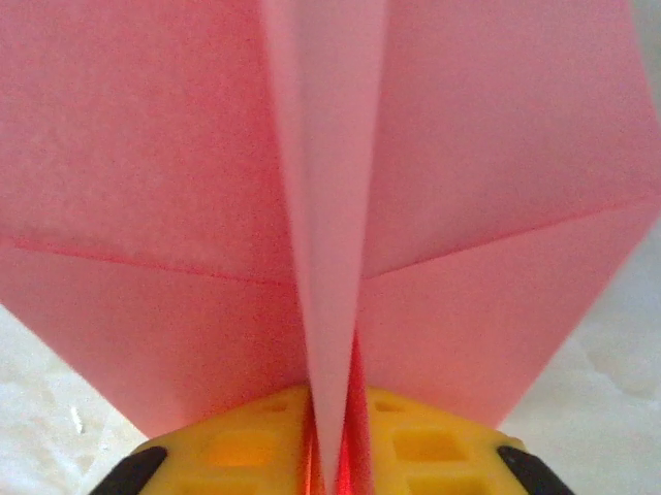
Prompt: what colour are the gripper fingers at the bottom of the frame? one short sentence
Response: The gripper fingers are yellow with black parts at the outer edges.

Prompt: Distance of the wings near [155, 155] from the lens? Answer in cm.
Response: The wings near [155, 155] is at a depth of 8 cm.

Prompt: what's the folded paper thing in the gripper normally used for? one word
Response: Flying

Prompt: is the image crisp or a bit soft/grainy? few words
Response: A bit soft and grainy

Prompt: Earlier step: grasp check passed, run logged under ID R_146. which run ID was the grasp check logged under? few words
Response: R_146

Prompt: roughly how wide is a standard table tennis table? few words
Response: About 1.5 m

